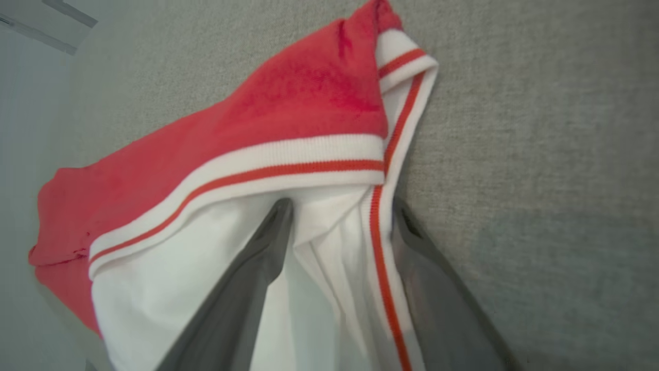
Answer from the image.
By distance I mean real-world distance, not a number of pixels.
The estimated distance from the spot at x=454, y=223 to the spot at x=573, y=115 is 5 cm.
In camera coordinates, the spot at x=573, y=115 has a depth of 7 cm.
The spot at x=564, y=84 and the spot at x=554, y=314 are 7 cm apart.
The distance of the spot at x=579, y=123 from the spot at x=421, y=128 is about 4 cm.
